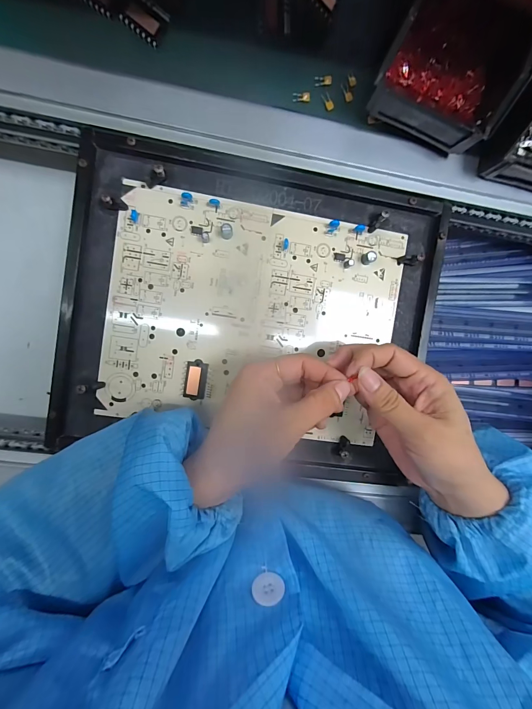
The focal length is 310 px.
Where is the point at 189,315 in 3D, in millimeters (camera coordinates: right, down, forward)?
(-69, -36, 283)

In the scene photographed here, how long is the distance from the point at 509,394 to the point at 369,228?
0.313 meters

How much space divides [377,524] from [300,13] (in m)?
0.423

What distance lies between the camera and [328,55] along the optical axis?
0.901 ft

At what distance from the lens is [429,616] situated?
19.0 cm

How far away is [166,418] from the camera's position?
21.7 centimetres

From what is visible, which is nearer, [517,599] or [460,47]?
[517,599]

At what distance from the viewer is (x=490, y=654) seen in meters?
0.172

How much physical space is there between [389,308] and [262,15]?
27.1 centimetres

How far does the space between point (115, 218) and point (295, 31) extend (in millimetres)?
220

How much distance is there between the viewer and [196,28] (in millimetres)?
261

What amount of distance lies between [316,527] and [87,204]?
0.317 metres

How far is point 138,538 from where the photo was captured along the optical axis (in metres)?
0.203

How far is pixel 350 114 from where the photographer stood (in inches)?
11.16

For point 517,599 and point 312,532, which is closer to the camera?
point 312,532

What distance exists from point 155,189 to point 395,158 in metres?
0.220

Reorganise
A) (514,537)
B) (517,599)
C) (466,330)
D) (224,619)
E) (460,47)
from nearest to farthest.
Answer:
(224,619) → (514,537) → (517,599) → (460,47) → (466,330)

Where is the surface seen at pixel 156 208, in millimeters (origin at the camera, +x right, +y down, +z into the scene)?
(-96, -128, 274)

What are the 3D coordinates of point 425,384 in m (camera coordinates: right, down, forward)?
(0.116, 0.022, 0.228)

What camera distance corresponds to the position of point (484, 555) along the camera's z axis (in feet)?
0.752

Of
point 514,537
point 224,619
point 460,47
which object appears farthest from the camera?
point 460,47

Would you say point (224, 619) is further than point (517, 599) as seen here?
No

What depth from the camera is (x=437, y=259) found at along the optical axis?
0.968 ft
